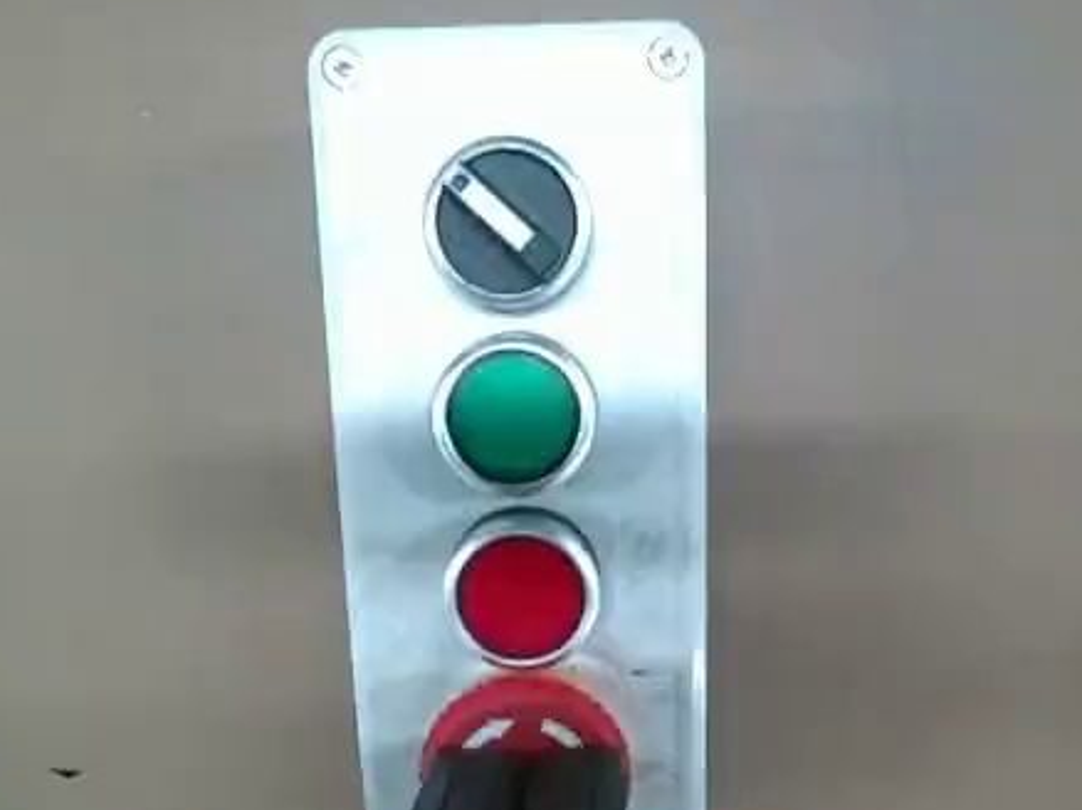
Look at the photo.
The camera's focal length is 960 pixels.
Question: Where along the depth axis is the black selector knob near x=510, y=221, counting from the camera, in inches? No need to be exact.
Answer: 6 in

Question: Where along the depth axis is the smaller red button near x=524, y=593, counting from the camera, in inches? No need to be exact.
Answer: 7 in

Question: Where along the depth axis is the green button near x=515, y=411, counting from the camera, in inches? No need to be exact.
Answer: 7 in

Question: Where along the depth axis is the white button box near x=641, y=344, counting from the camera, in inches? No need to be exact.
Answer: 7 in

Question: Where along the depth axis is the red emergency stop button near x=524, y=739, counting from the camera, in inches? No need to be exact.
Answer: 7 in

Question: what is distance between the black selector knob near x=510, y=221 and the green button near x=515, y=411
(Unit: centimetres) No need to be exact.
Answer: 3 cm

